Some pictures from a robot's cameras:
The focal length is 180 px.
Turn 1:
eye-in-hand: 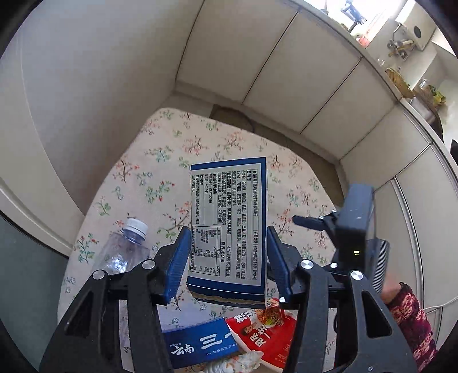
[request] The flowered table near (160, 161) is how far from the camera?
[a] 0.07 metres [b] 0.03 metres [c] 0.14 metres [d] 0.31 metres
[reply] d
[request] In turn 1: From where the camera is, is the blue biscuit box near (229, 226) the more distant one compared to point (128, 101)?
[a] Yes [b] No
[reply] b
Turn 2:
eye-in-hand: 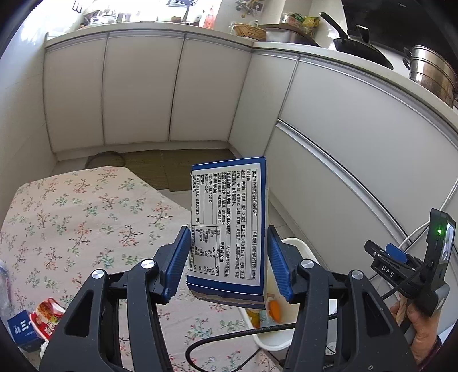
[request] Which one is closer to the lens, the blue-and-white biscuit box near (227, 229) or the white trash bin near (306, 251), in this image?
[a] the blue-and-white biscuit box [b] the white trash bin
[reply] a
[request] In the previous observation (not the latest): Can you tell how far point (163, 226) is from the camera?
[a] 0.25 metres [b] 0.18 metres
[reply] a
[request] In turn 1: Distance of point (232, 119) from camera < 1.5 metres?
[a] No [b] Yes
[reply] b
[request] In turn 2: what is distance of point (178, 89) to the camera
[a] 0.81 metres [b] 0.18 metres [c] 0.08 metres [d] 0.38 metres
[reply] a
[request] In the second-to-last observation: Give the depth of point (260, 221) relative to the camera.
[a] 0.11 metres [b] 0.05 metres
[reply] a
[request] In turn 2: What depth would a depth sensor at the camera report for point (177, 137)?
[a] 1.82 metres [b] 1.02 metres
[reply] b
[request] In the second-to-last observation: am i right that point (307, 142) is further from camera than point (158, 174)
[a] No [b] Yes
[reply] b
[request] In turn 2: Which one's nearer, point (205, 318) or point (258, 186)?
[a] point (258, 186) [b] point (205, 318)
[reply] a
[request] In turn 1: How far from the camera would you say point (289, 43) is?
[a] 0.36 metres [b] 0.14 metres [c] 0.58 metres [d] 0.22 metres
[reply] c
